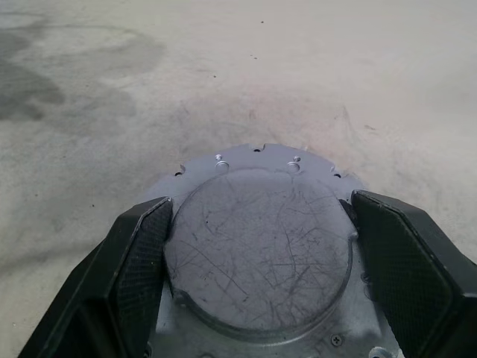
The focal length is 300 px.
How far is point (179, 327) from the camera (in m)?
0.08
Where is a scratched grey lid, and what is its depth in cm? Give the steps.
Pixel: (258, 255)
Endpoints: (166, 244), (349, 247)
Size in pixels = sqrt((349 - 166)^2 + (247 - 244)^2) = 183 px
Actual size: about 5.6 cm
Depth = focal length * actual size / size in pixels = 300 * 5.6 / 183 = 9.2 cm
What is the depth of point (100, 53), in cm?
21.1
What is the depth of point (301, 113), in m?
0.18
